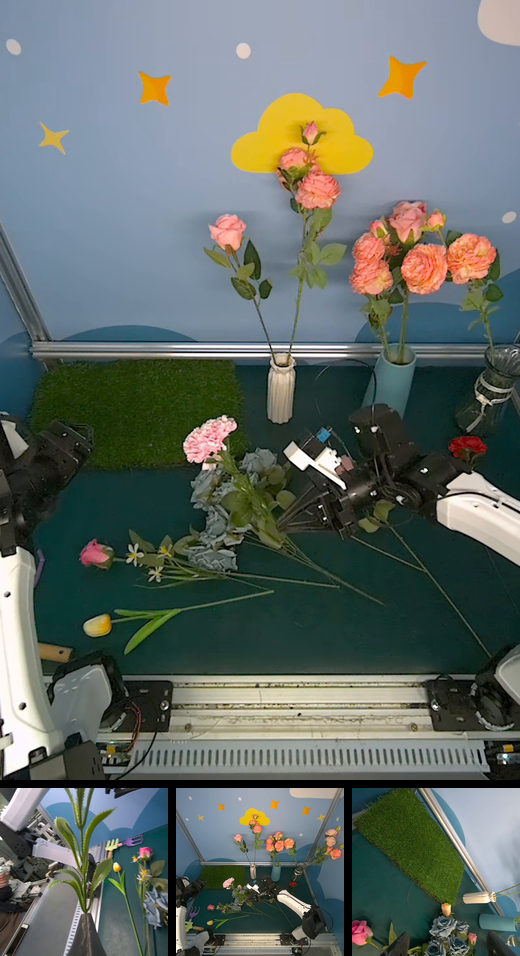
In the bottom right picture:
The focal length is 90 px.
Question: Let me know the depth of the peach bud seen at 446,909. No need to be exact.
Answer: 0.41 meters

